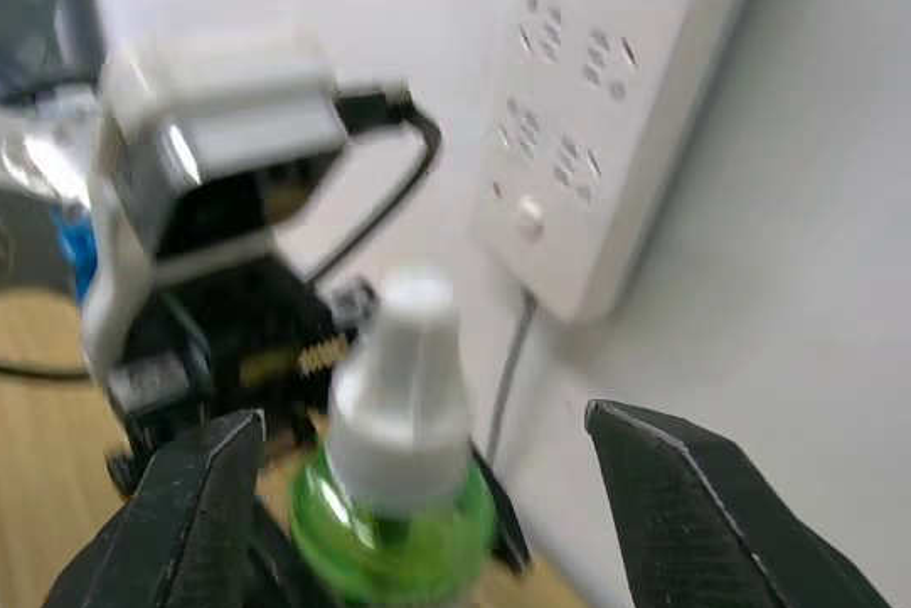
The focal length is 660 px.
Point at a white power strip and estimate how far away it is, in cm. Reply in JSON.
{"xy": [617, 36], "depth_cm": 22.4}
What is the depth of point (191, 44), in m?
0.123
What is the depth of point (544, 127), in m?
0.265
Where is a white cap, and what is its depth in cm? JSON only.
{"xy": [399, 410], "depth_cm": 12.3}
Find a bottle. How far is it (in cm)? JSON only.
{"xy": [393, 512], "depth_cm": 13.5}
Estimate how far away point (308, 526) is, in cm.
14.2
